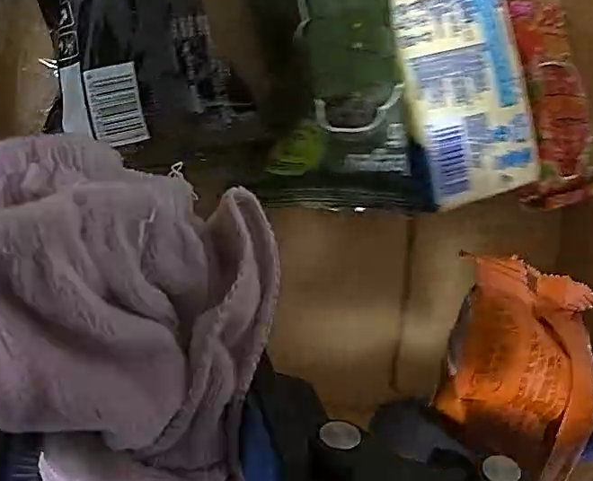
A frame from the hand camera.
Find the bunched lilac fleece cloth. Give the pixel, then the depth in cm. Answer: [103, 294], 8cm
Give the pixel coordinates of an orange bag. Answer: [521, 367]
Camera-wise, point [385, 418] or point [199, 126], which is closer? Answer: point [199, 126]
